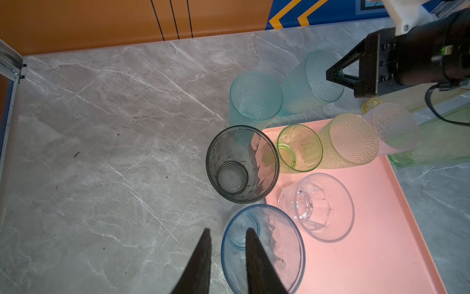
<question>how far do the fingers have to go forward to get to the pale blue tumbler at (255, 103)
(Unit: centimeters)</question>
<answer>17.3</answer>
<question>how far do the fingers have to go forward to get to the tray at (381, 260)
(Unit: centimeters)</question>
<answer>11.0</answer>
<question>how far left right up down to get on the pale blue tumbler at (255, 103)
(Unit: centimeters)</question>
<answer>right: 3.6, up: 3.0</answer>
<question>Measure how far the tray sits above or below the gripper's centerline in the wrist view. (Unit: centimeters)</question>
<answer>down: 21.5</answer>
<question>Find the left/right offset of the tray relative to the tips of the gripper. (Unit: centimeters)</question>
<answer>right: 26.7</answer>
